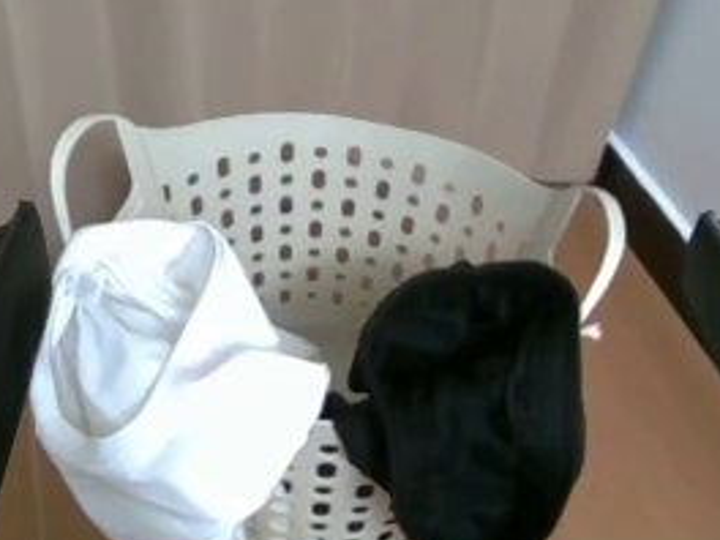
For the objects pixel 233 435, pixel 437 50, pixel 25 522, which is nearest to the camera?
pixel 233 435

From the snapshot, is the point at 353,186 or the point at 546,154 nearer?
the point at 353,186

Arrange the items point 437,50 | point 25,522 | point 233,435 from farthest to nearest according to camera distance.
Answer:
point 437,50
point 25,522
point 233,435

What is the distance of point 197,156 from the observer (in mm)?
866

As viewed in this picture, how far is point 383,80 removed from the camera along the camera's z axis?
1.132 m

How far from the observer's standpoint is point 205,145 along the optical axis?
866mm

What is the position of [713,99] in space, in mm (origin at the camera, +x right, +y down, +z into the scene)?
(431, -208, 1113)

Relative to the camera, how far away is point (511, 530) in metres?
0.612

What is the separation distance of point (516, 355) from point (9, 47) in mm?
617

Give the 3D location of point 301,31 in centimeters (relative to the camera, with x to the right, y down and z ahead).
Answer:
(-6.8, -28.0, 104.0)

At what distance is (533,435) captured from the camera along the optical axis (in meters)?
0.610

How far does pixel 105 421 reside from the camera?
632 mm

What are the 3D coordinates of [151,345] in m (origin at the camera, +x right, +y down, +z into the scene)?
(-0.157, 0.057, 0.663)

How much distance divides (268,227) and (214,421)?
1.328 feet

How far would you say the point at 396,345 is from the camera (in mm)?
639

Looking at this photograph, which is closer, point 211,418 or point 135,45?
point 211,418

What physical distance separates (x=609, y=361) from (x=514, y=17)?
44.3cm

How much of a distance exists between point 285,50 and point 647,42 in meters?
0.500

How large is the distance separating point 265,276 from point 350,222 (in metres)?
0.119

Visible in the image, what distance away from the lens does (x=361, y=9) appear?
1.041 metres

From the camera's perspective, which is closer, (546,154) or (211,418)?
(211,418)

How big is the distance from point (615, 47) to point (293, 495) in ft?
2.489

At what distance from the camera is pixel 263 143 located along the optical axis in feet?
2.973
